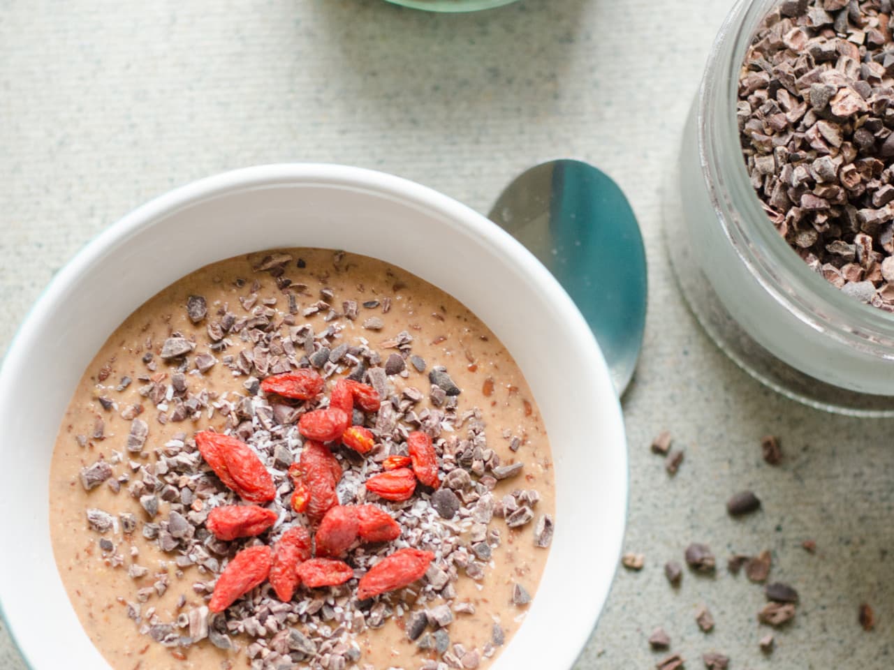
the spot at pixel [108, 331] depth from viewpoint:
308 millimetres
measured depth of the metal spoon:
345 millimetres
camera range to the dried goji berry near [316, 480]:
295 millimetres
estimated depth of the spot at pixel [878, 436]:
350 millimetres
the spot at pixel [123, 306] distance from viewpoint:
307 millimetres
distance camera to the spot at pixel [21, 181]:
348 millimetres
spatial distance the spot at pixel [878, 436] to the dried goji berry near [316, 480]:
149 millimetres
